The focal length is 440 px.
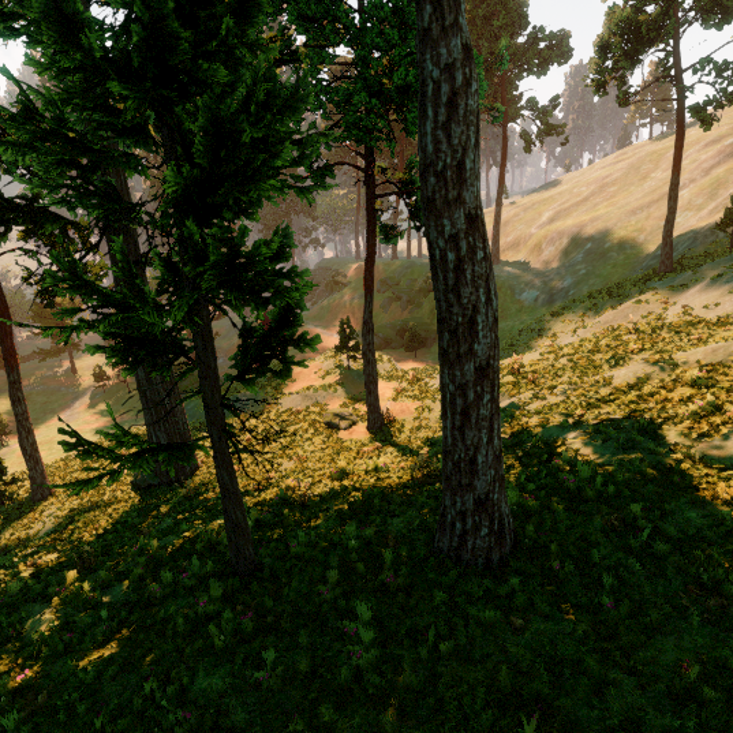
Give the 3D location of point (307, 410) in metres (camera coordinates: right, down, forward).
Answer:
(-3.44, 2.46, 25.45)

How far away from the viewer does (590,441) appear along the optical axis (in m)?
10.9

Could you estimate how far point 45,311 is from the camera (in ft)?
175

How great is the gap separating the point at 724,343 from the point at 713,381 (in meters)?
2.21

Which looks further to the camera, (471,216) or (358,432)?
(358,432)

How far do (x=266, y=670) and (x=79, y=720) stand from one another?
8.20 ft

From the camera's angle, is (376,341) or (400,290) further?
(400,290)

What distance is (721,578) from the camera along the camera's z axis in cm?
612

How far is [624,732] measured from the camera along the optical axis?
4517 mm

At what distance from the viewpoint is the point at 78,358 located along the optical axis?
64.9 metres

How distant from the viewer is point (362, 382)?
94.5 feet

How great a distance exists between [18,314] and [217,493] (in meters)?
71.0

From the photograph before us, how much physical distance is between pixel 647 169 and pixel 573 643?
62.3 meters

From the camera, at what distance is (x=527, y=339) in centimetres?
3273

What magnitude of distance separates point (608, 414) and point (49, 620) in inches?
538

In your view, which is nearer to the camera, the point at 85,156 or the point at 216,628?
the point at 85,156

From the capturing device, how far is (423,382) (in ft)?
94.8

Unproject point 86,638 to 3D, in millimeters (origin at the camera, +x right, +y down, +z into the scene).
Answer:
(-4786, 4607, 7614)

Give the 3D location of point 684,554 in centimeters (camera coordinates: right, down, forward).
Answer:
(467, 275, 680)

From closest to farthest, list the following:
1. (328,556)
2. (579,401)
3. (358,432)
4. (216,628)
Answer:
(216,628) → (328,556) → (579,401) → (358,432)

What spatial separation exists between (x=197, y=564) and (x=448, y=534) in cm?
512

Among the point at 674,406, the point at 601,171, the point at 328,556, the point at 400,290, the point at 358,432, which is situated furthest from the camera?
the point at 601,171

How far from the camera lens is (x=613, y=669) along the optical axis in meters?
5.26
